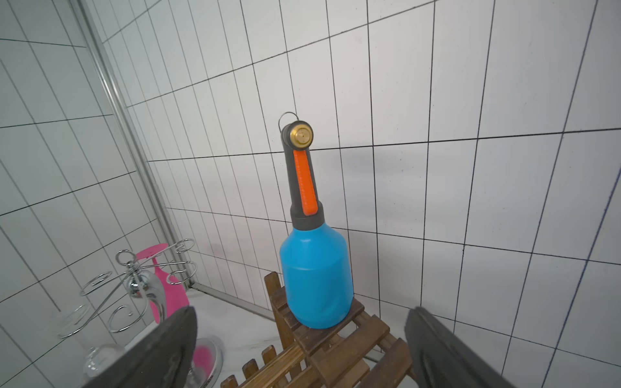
> Need to align with the dark wooden shelf rack @ [339, 353]: what's my horizontal and vertical correction (mm)? Answer in a sentence.
You'd go 44 mm to the right and 189 mm down.
> distance gripper fingertips→the blue bottle @ [315, 282] (mm)? Answer in a sentence.
I'd put it at 168 mm.
> What's the remaining forward stroke to the dark wooden shelf rack @ [339, 353] (mm)? Answer in a sentence.
The dark wooden shelf rack @ [339, 353] is 92 mm ahead.
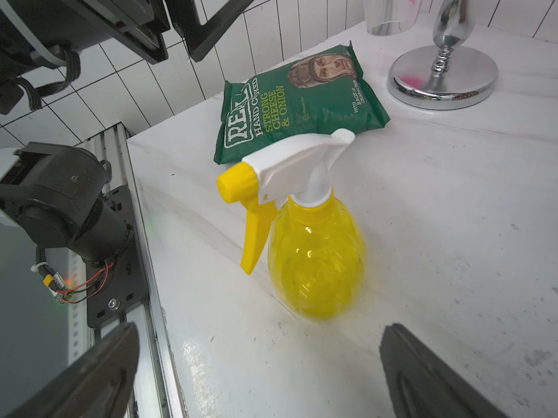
> distance gripper fingertips→the small yellow spray bottle @ [316, 256] (mm)? Answer in a sentence.
I'd put it at 100 mm.
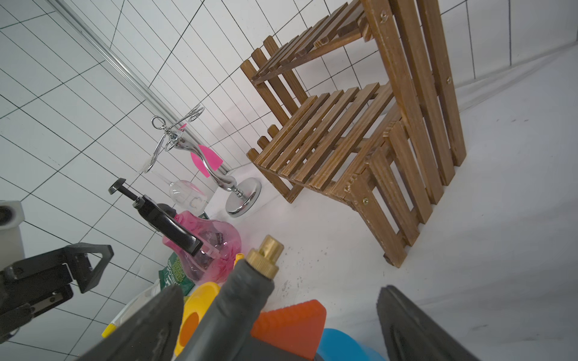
> distance gripper fingertips→the pink pump sprayer @ [215, 247] (mm)? Answer in a sentence.
I'd put it at 427 mm.
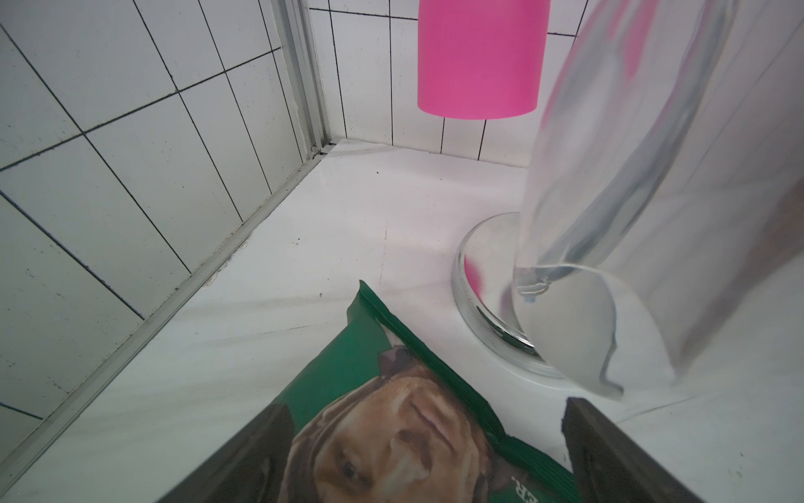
> distance gripper fingertips→the green crisp bag @ [392, 392] (mm)? Answer in a sentence.
I'd put it at 38 mm.
